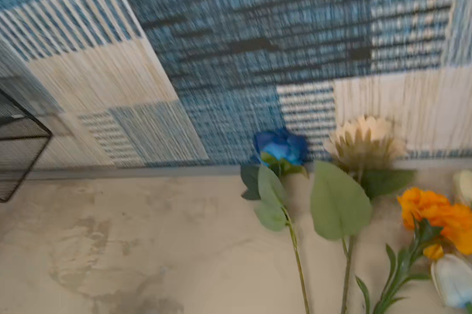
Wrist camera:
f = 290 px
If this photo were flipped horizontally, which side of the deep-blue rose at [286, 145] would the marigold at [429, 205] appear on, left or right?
left
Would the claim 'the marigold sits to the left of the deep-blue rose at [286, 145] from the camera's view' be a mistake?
yes
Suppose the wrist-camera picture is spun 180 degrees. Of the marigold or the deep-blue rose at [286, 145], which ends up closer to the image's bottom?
the deep-blue rose
